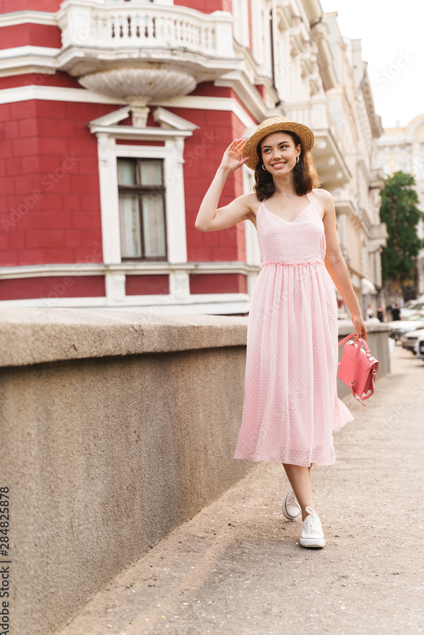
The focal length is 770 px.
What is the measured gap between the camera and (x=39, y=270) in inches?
527

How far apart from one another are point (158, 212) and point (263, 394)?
11.2 meters

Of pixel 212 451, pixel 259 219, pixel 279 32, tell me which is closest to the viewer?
pixel 259 219

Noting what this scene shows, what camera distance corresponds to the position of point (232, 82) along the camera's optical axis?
14.7 meters

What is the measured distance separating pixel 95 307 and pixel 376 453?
8.83m

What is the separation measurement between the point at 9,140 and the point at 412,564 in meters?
12.1

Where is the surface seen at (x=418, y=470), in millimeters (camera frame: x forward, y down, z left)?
(5192, 1029, -1383)

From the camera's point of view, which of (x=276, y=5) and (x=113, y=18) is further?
(x=276, y=5)

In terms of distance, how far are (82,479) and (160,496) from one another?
84 centimetres

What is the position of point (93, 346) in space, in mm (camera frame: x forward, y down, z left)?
(2778, 106, 424)

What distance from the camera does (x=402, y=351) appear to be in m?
28.1

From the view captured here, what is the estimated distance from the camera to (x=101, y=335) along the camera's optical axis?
2831mm

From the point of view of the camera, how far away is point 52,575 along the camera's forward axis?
2500 mm

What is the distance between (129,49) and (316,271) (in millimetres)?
10597

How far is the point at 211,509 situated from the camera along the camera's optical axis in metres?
4.20

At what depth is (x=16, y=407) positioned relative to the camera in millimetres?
2343

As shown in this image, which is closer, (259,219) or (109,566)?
(109,566)

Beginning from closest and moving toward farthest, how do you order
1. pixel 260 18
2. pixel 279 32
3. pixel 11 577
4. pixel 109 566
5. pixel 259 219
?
pixel 11 577 → pixel 109 566 → pixel 259 219 → pixel 260 18 → pixel 279 32

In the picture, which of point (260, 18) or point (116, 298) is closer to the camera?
point (116, 298)

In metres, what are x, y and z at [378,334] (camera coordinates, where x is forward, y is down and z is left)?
(14.27, 0.31, -3.07)

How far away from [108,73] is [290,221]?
35.0ft

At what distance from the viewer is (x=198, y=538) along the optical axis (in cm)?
363

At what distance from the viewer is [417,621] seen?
2599 millimetres
